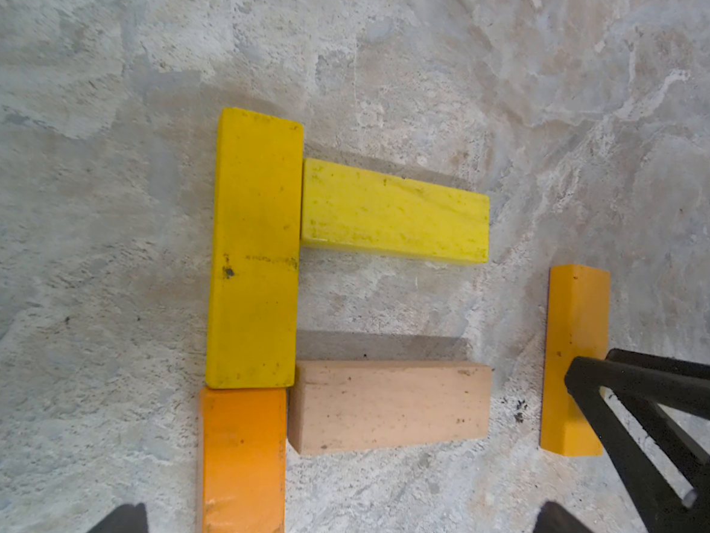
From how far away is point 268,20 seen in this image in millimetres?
160

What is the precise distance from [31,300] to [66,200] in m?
0.031

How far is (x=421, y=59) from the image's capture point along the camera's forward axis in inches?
7.50

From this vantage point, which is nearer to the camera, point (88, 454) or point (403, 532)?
point (88, 454)

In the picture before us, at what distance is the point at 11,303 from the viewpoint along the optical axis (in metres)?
0.117

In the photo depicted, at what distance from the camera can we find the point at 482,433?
173 mm

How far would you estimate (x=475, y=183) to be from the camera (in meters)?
0.199

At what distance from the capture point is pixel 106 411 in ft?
0.413

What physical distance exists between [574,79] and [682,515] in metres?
0.202

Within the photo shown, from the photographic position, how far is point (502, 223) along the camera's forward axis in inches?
8.06

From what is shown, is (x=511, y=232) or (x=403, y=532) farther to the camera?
(x=511, y=232)

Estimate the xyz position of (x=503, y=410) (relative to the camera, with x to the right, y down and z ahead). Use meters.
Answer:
(0.072, 0.066, 0.197)

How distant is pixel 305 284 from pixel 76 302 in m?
0.077

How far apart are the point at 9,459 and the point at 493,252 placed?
0.200 m

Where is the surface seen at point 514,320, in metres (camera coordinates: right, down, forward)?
(0.079, 0.026, 0.204)

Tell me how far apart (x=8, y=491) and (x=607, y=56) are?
1.102ft

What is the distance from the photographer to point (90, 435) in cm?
12.3

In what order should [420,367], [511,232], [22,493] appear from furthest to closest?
[511,232] → [420,367] → [22,493]

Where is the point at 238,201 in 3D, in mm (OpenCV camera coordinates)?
(-39, -20, 135)

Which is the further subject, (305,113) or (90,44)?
(305,113)

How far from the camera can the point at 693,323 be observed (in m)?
0.272

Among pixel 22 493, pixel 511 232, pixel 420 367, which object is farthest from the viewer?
pixel 511 232

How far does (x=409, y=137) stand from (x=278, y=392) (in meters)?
0.117
